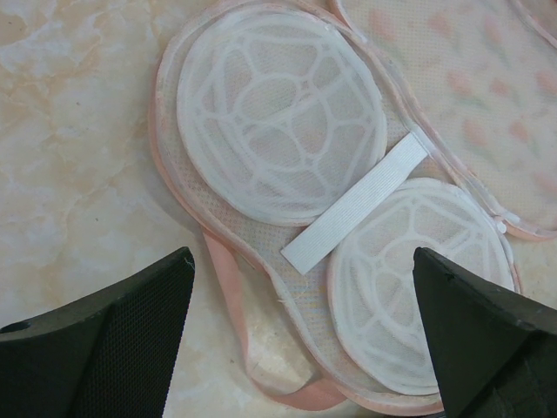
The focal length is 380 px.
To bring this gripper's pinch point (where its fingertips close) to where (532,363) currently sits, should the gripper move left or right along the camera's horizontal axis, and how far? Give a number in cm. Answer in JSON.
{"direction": "right", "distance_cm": 3.8}

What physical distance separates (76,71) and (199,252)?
142mm

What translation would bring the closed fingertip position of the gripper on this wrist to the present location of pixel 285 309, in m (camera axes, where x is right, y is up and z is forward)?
(-0.005, -0.046, 0.094)

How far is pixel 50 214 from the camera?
9.44 inches

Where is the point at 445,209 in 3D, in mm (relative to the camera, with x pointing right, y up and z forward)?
(127, 0, 277)

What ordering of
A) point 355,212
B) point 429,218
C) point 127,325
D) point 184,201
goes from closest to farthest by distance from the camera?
point 127,325, point 184,201, point 355,212, point 429,218

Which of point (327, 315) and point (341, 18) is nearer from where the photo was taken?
point (327, 315)

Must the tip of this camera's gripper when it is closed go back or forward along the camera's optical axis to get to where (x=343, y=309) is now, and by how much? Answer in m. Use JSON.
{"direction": "forward", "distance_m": 0.105}

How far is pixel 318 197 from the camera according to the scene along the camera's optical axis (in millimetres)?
261

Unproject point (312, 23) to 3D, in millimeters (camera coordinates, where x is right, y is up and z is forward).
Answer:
(25, 134, 268)

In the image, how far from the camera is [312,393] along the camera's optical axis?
0.836 ft

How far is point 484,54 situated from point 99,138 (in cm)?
32.5

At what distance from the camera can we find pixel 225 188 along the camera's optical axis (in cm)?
23.8

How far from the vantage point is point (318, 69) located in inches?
11.00

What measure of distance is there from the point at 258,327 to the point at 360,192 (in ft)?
0.384

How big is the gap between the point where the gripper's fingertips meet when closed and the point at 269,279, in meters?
0.103

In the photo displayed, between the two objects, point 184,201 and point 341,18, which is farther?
point 341,18

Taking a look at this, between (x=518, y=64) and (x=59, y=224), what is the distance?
39.8cm

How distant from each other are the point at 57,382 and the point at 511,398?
89 millimetres

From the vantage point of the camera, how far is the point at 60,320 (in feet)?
0.266

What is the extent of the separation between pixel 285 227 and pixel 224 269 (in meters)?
0.049

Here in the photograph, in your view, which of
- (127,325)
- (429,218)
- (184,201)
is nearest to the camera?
(127,325)

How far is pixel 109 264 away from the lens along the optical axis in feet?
0.799

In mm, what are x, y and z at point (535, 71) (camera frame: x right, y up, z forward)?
(244, 130, 337)

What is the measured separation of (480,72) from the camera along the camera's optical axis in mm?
323

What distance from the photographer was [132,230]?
249mm

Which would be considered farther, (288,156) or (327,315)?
(288,156)
